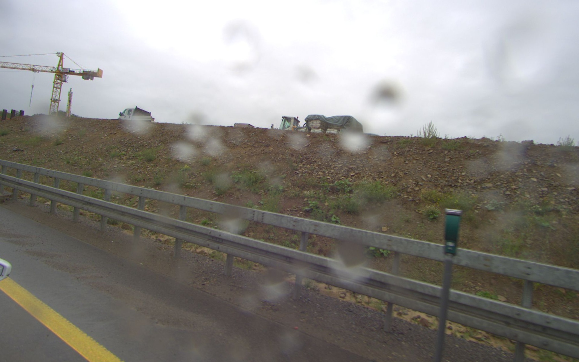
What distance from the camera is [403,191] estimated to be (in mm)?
10033

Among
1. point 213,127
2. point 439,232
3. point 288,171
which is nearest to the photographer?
point 439,232

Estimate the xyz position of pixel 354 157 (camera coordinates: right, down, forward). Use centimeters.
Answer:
(268, -127, 1260)

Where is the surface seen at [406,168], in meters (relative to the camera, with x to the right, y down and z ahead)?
(4.37, -0.73, 11.22)

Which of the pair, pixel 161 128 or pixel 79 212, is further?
pixel 161 128

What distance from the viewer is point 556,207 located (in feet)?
26.8

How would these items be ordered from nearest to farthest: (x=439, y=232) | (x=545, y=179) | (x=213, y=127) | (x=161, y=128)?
(x=439, y=232), (x=545, y=179), (x=213, y=127), (x=161, y=128)

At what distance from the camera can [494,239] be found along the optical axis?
7.10 m

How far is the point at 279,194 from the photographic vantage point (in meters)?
9.90

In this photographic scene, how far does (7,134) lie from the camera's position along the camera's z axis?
27029 millimetres

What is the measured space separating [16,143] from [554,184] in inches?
1316

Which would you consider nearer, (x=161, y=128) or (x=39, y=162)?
(x=39, y=162)

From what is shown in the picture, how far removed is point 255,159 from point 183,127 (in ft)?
30.0

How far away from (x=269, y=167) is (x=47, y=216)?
26.3ft

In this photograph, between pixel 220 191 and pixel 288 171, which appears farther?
pixel 288 171

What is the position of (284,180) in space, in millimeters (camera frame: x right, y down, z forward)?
(-271, -338, 11993)

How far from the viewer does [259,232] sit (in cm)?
861

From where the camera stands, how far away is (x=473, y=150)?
11600 millimetres

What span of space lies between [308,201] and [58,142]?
70.8 feet

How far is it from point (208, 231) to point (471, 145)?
34.6 feet

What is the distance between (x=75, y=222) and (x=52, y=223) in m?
0.60

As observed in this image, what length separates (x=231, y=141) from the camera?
56.8 feet

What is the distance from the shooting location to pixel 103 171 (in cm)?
1580
